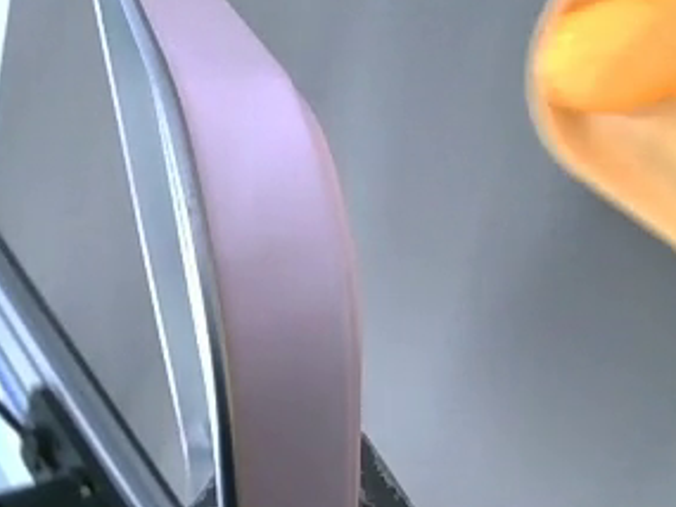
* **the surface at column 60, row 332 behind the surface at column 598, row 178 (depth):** 34.6 centimeters
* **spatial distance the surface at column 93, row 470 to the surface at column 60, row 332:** 10.4 centimeters
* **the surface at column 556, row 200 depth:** 30.8 centimeters
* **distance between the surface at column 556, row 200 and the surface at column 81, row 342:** 37.2 centimeters
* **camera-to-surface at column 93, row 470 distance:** 57.2 centimeters
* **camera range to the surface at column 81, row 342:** 58.7 centimeters
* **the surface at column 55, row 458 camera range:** 61.5 centimeters
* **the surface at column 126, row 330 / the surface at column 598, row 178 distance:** 33.4 centimeters
